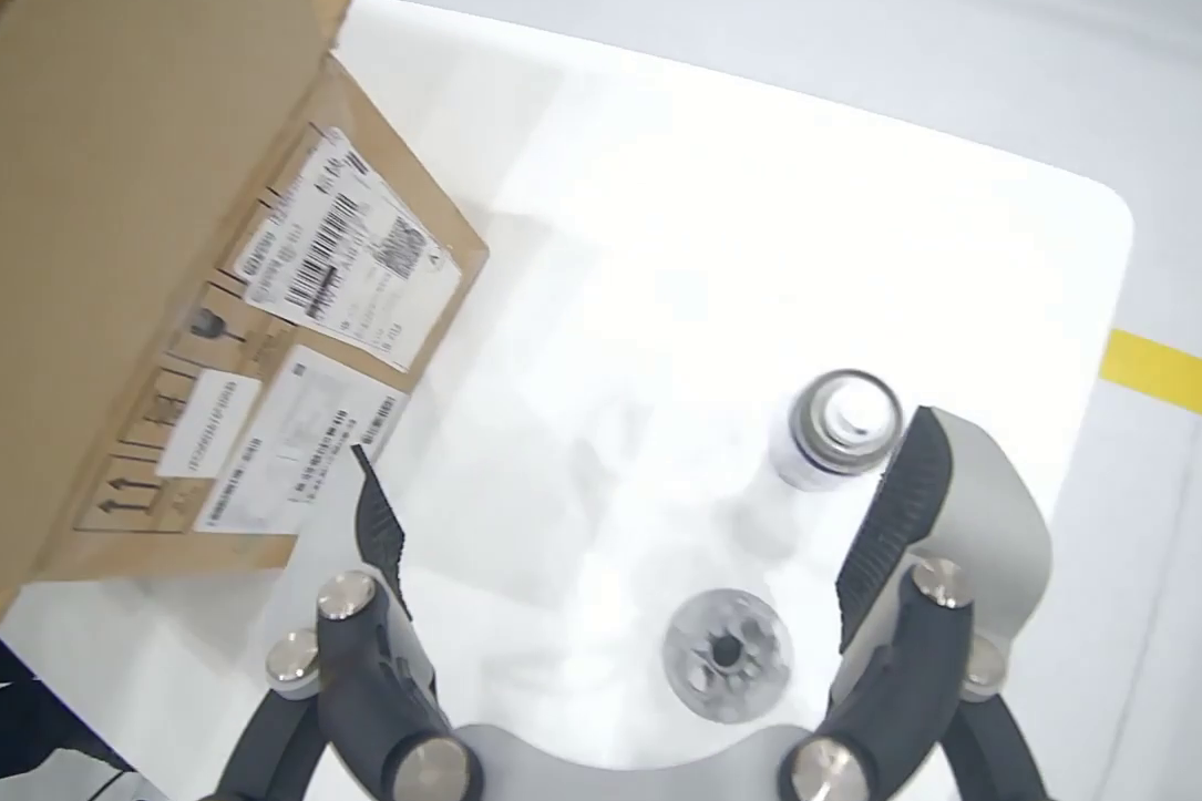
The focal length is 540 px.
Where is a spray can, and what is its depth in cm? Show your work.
Pixel: (842, 427)
Endpoints: (810, 382), (856, 475)
Size in the image = √((856 - 810)² + (475 - 382)²) = 104 px
Real size ≈ 4.0 cm
Distance from the camera = focal length × real size / size in the image = 540 × 4.0 / 104 = 20.8 cm
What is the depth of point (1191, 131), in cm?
93.6
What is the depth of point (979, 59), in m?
1.03
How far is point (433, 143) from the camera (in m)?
0.39
